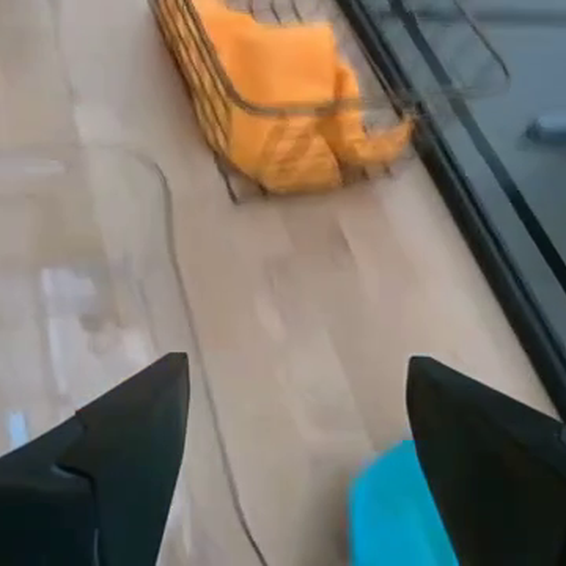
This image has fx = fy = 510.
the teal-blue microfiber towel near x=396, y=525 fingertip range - 8.4 inches
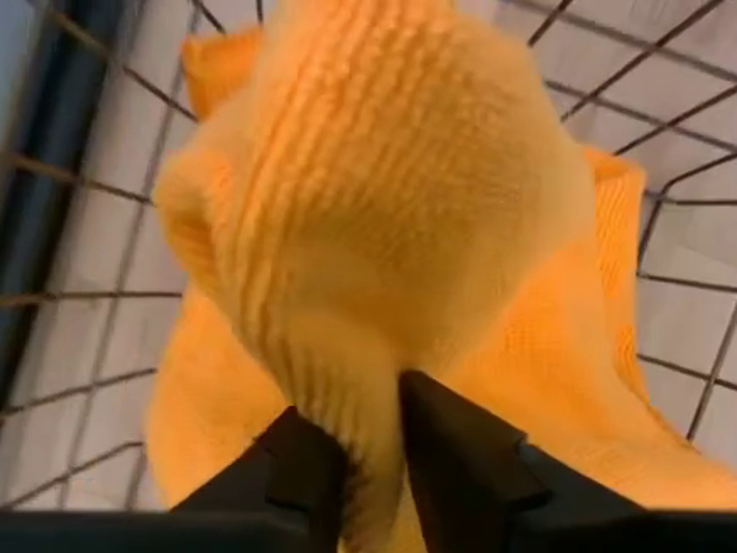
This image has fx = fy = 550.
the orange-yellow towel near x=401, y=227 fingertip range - 1.4 inches
